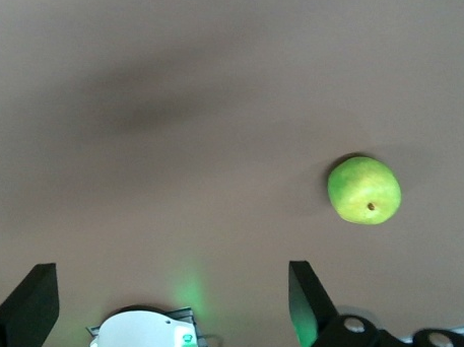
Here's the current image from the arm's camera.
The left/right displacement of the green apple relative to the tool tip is 20.4 centimetres to the right.
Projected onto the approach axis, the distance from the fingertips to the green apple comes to 28.1 centimetres.
